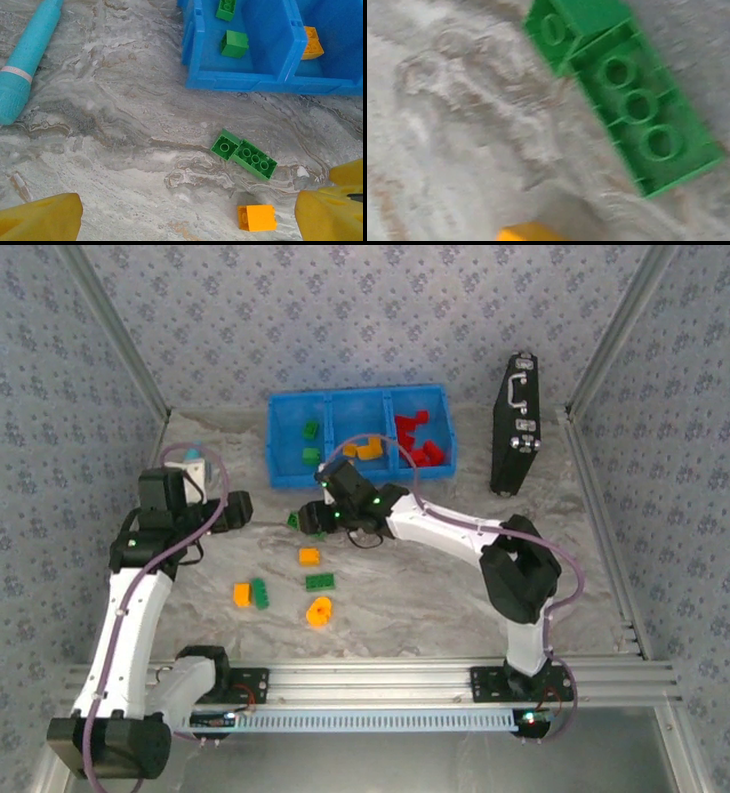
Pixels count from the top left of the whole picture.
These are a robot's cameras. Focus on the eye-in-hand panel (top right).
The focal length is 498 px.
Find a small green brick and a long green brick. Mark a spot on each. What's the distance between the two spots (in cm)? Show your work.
Small green brick: pixel (573, 18), depth ≈ 19.5 cm
Long green brick: pixel (639, 107), depth ≈ 19.2 cm
Difference in the image plane ≈ 4.3 cm
Depth difference = 19.5 − 19.2 = 0.3 cm
Total distance = √(difference in the image plane² + depth difference²) = √(4.3² + 0.3²) = 4.3 cm
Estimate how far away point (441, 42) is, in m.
0.260
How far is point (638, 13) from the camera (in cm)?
21.5
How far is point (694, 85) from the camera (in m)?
0.200
